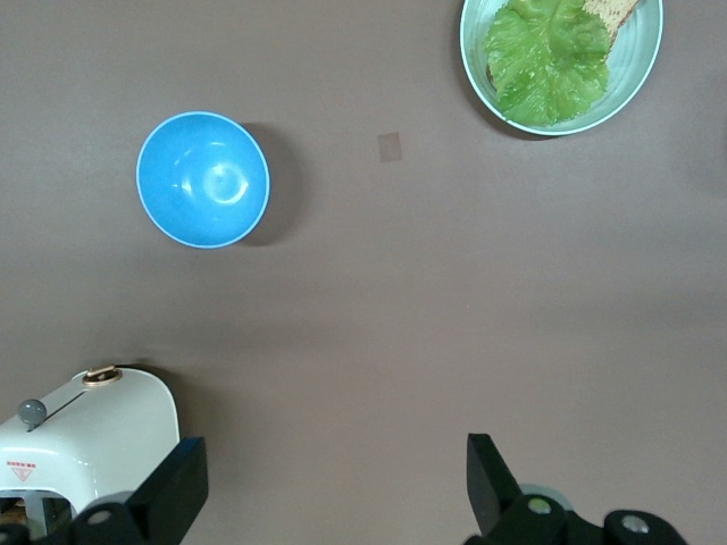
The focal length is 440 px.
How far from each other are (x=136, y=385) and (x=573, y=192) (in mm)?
532

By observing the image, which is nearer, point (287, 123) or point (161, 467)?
point (161, 467)

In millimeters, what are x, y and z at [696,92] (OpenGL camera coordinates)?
(348, 195, -461)

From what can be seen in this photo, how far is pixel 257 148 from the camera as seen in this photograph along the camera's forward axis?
0.427 m

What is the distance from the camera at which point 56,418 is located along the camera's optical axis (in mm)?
410

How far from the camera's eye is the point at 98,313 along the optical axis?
0.522 metres

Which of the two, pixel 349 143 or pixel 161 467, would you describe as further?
pixel 349 143

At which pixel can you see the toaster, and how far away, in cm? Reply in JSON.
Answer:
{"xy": [114, 428], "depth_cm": 42.9}

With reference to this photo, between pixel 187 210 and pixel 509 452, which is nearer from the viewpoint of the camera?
pixel 187 210

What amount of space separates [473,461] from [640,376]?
1.597 ft

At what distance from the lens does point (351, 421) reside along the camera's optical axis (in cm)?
54.3

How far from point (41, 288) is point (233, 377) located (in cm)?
24.9

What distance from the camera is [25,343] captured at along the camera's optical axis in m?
0.532

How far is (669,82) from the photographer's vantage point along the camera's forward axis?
0.460m

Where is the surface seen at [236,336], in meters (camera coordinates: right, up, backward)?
(-0.155, -0.071, -0.524)

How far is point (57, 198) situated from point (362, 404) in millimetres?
428

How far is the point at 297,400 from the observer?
0.539 metres

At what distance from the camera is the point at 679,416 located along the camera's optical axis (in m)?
0.531
